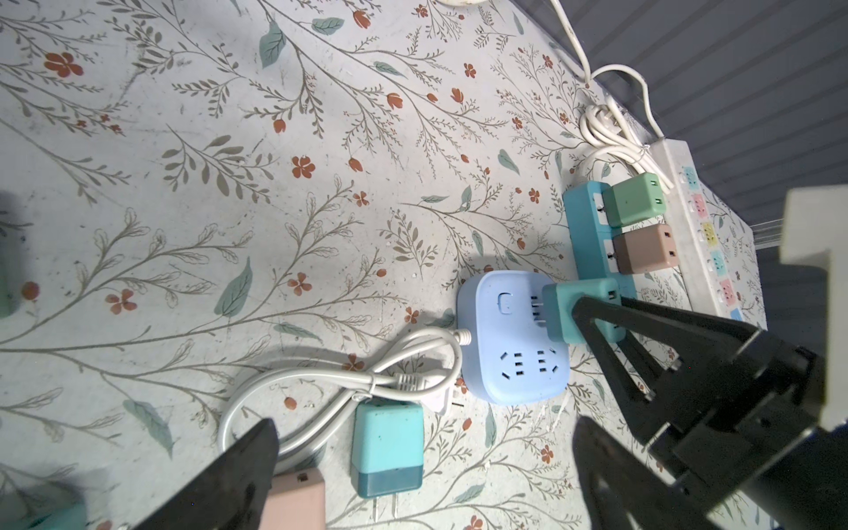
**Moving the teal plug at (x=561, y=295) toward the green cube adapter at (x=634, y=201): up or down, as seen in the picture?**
up

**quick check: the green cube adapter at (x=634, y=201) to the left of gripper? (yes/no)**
no

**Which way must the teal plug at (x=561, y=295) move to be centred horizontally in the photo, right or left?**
left

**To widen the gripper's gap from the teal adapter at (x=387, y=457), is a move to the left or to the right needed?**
right

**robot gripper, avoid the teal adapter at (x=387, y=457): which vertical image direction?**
up

